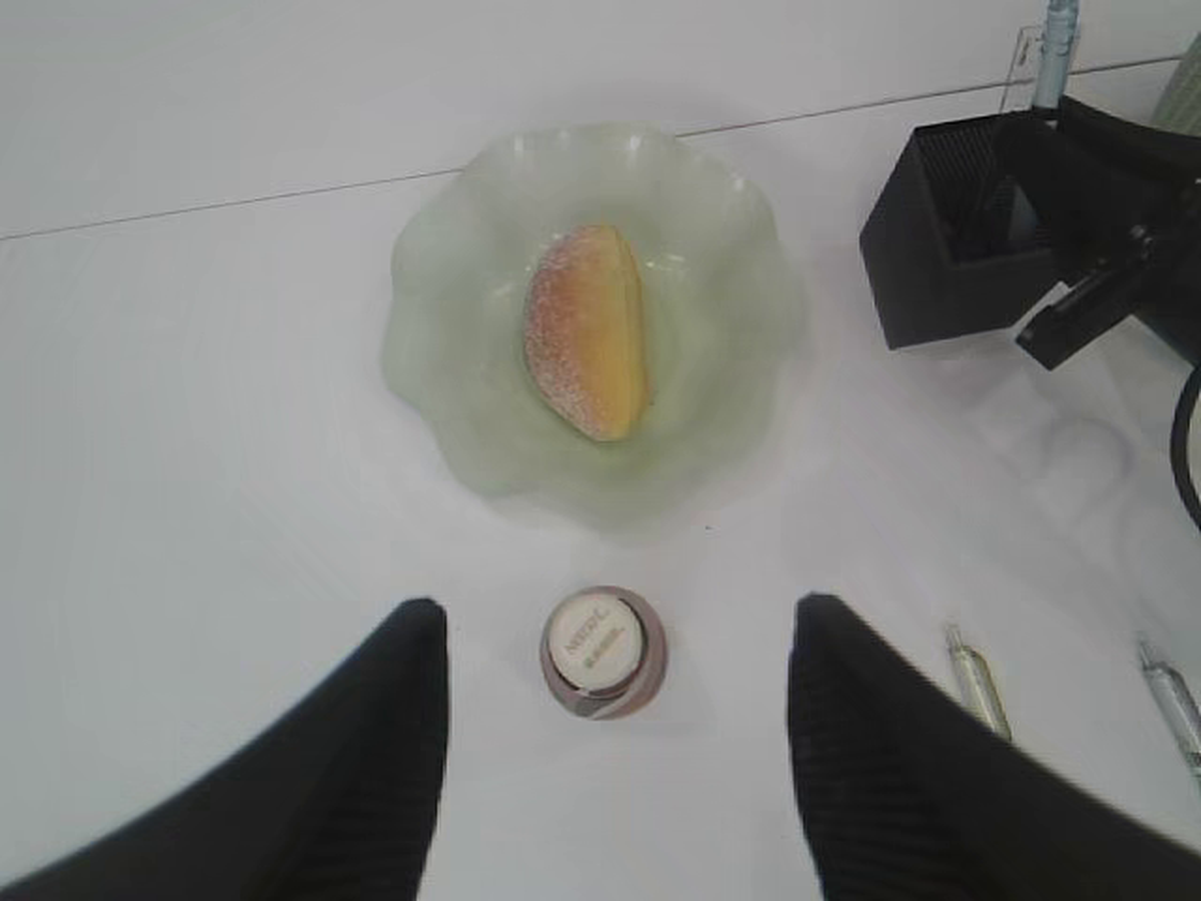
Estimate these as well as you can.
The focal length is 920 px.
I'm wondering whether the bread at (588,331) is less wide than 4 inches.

yes

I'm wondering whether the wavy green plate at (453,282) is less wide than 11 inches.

yes

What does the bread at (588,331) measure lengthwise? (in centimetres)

11.4

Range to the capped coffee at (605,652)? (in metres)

0.317

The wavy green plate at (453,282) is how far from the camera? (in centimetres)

50.8

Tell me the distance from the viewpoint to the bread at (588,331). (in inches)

18.2

